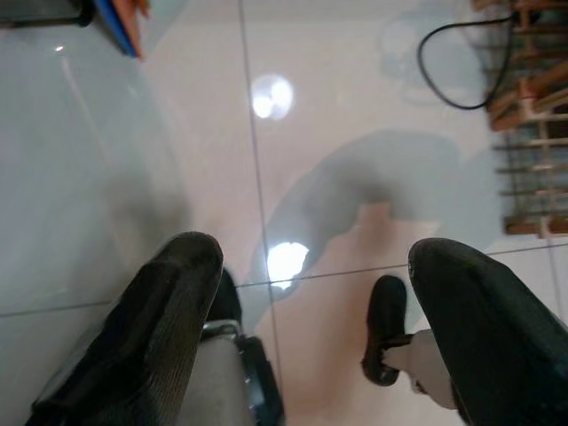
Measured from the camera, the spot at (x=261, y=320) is 0.641 metres away.
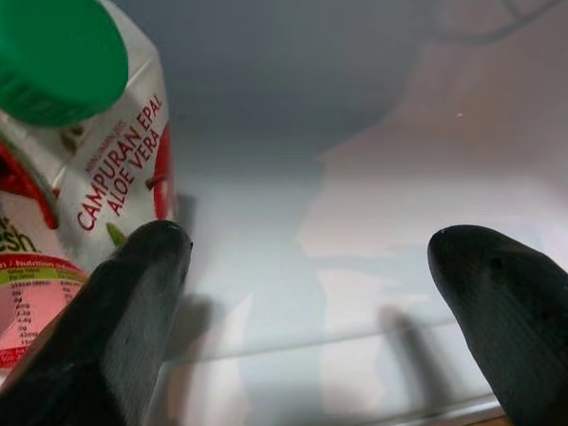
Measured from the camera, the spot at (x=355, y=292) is 0.158 metres away.
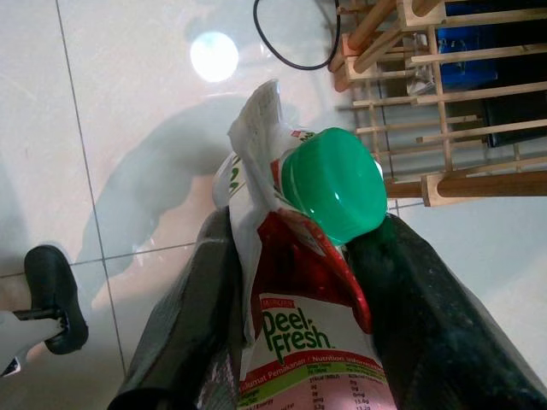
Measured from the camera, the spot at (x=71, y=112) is 0.608 metres away.
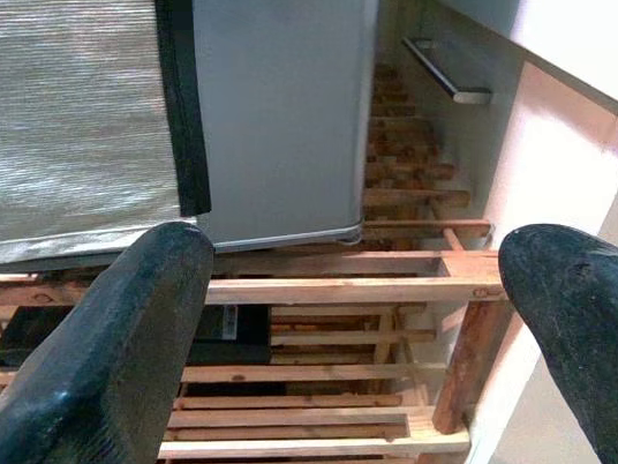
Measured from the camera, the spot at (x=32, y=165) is 0.241 metres away.
